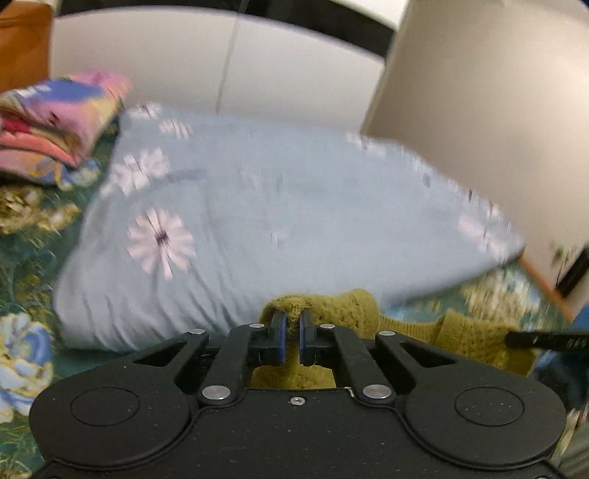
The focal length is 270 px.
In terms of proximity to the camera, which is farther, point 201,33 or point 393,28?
point 393,28

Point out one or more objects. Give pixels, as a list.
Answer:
- mustard-yellow knitted sweater [349,310]

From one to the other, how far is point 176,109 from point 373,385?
1.31 m

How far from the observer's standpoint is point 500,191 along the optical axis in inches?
73.42

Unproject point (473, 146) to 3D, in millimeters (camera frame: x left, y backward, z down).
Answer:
(-1609, -2059, -911)

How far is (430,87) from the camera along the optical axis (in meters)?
2.36

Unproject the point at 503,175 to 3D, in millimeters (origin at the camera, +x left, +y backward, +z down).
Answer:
(-1742, -1823, -600)

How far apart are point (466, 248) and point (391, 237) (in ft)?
0.96

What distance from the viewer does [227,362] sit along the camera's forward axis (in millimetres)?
74

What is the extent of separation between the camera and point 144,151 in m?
0.68

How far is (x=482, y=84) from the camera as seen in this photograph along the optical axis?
71.82 inches

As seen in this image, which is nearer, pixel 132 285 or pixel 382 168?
pixel 132 285

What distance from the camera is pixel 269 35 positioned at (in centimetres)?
120.8

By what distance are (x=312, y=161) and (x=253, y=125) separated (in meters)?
0.38

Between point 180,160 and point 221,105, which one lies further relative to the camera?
point 221,105

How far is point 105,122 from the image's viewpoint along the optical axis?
0.66 metres

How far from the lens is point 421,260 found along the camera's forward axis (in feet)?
2.03

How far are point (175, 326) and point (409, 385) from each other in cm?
32.6
